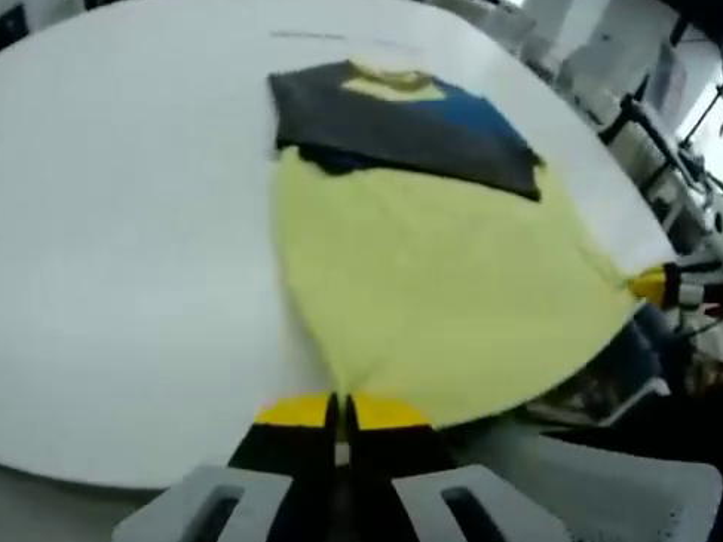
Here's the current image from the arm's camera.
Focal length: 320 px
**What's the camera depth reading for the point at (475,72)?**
20.3 inches.

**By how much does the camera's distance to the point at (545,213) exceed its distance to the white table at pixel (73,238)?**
5.5 inches.

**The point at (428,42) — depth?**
21.8 inches.

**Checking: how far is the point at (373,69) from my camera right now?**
15.1 inches.

